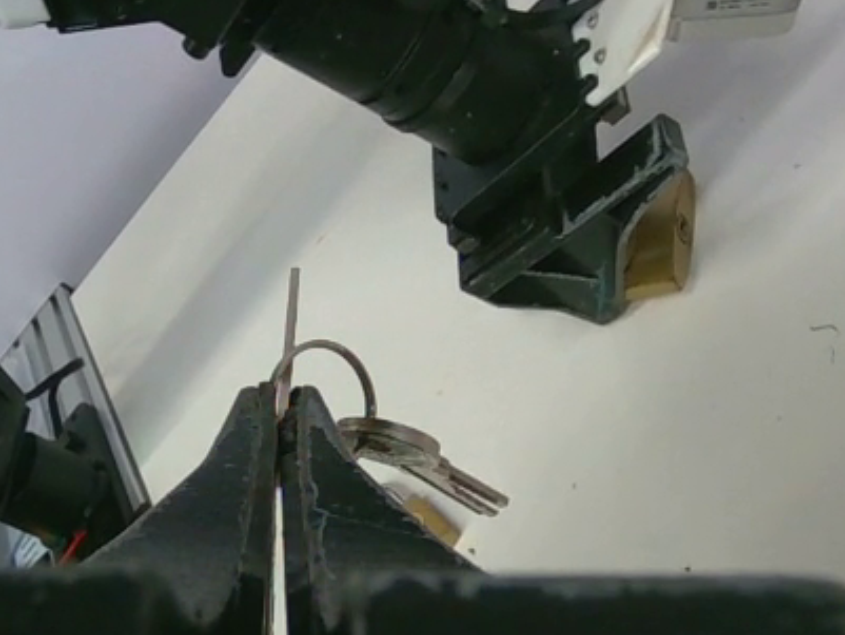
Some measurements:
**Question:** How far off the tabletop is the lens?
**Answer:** Roughly 32.8 cm.

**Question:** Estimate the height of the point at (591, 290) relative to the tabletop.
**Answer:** Roughly 3.3 cm.

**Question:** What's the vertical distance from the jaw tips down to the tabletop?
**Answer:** Roughly 24.0 cm.

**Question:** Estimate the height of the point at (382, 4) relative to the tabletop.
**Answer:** Roughly 19.0 cm.

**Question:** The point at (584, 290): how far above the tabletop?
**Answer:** Roughly 3.4 cm.

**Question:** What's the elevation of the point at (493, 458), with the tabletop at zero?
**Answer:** Roughly 0.0 cm.

